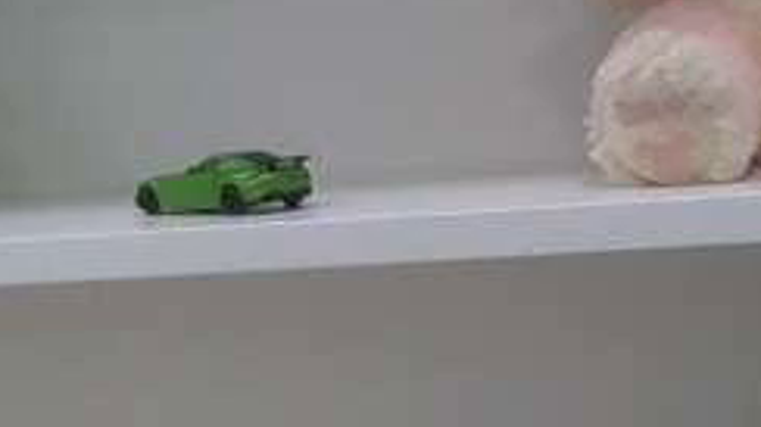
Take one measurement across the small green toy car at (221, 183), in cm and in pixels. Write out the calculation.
True span ≈ 7.7 cm
Endpoints: (137, 192), (311, 175)
Apparent span = √((311 - 137)² + (192 - 175)²) = 175 px
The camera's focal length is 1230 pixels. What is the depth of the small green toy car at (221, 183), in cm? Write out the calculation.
Depth = focal length · true span / apparent span = 1230 · 7.7 / 175 = 54.1 cm
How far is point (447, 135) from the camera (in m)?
0.692
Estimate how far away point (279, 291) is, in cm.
70.9
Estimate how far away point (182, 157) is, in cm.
70.9
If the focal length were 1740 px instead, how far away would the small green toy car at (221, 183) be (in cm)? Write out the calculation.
Depth = focal length · true span / apparent span = 1740 · 7.7 / 175 = 76.6 cm
